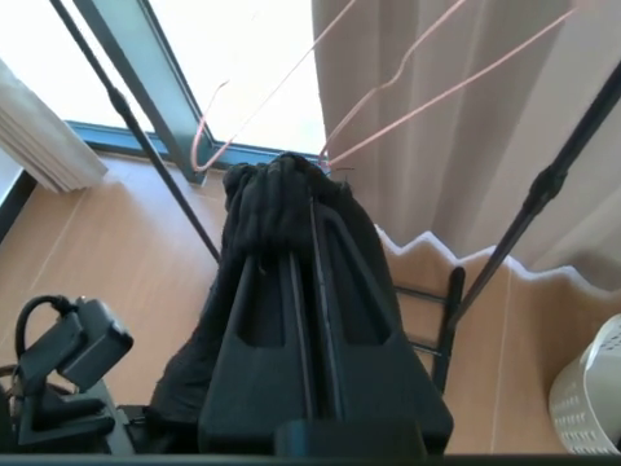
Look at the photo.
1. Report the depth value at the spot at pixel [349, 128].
~0.99 m
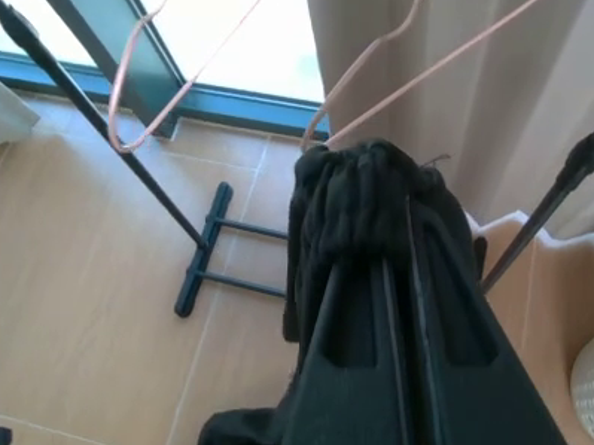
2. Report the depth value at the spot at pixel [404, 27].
~0.76 m
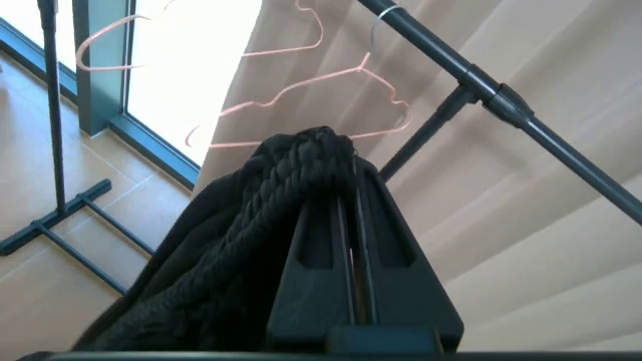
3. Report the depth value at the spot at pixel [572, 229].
~0.68 m
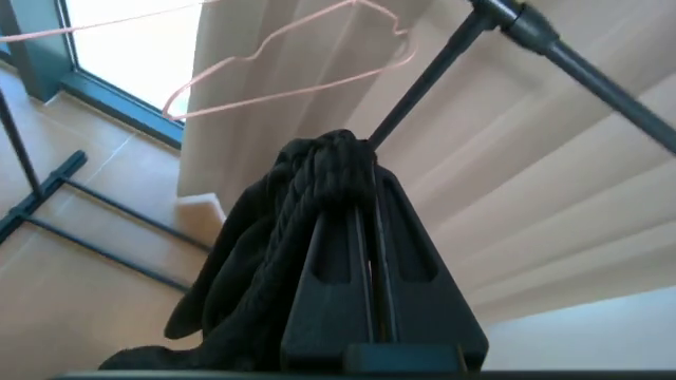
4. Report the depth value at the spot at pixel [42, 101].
~1.27 m
